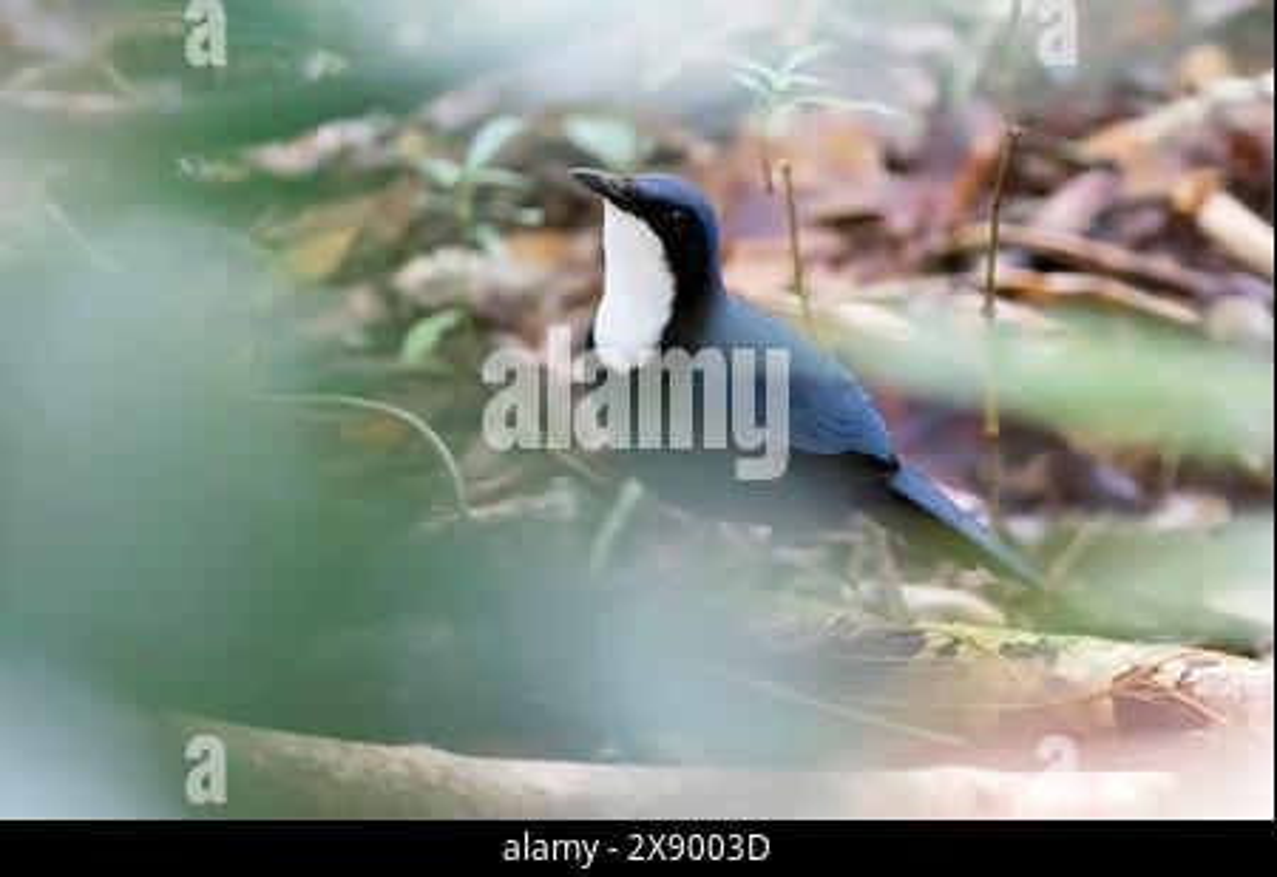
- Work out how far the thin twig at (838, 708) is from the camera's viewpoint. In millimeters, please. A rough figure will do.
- 746 mm
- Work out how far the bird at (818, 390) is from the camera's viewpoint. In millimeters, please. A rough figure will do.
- 748 mm
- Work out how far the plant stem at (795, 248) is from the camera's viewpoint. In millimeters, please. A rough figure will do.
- 779 mm
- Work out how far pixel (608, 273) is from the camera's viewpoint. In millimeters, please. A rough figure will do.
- 751 mm
